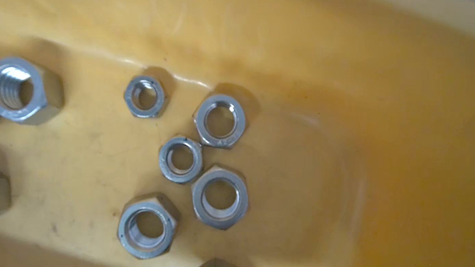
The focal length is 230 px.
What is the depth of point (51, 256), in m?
0.11
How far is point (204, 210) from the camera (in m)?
0.10
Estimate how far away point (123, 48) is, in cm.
10.0
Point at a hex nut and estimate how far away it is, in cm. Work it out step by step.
Location: (28, 106)
Edges: (11, 120), (36, 64)
Span in the image = sqrt((36 - 11)**2 + (120 - 64)**2) = 61 px
Real span ~ 2.4 cm
Distance from the camera = focal length * real span / span in the image = 230 * 2.4 / 61 = 9.0 cm
